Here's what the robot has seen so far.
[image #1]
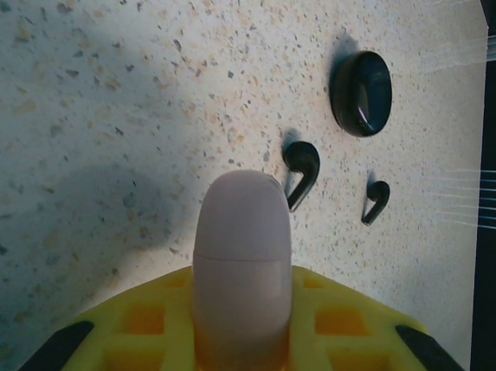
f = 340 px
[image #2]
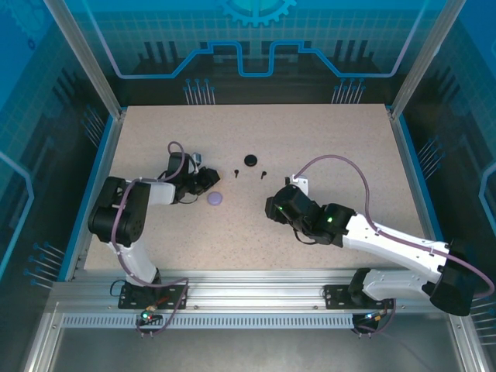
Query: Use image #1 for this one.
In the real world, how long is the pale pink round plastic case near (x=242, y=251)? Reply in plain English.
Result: The object referred to as the pale pink round plastic case near (x=242, y=251) is roughly 36 mm long.
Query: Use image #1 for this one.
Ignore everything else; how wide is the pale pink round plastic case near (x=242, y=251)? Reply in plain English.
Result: For the pale pink round plastic case near (x=242, y=251), the width is 20 mm.
